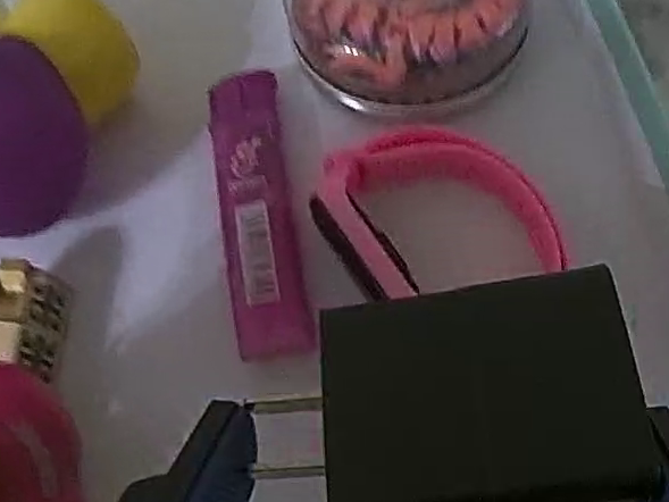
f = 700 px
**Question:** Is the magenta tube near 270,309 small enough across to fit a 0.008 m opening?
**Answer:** no

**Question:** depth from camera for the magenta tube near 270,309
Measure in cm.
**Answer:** Close to 16.6 cm.

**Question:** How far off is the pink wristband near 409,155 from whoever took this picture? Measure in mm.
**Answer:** Close to 176 mm.

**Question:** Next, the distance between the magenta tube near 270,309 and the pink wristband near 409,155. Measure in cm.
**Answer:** Around 5.2 cm, point to point.

